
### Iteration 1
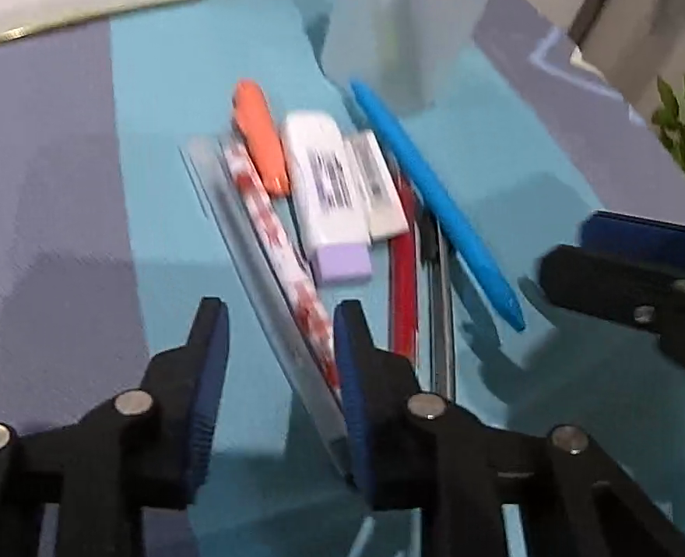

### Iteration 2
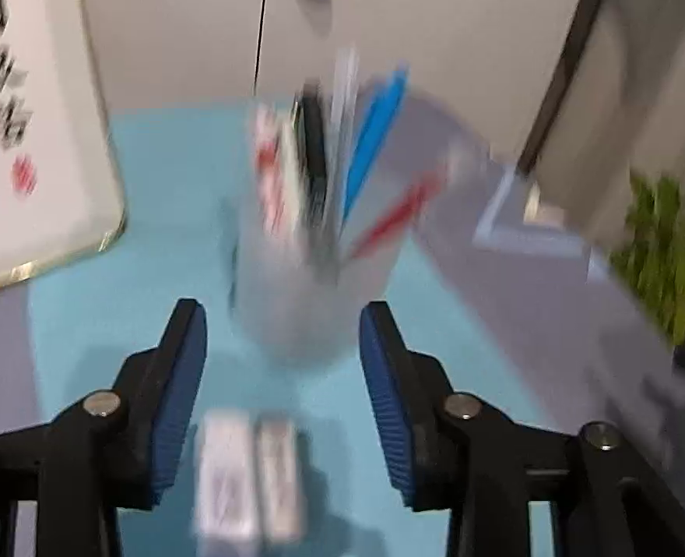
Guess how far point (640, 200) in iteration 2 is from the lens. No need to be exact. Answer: Approximately 53 cm.
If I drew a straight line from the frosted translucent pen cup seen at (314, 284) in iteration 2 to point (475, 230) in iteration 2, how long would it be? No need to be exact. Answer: Just about 20 cm.
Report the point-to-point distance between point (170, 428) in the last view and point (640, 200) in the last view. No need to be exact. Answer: That's roughly 63 cm.
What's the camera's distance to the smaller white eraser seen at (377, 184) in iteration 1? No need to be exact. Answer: It's 19 cm away.
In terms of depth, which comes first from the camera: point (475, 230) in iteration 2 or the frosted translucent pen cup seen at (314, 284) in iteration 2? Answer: the frosted translucent pen cup seen at (314, 284) in iteration 2
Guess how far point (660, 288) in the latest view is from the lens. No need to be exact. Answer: It's roughly 53 cm from the lens.
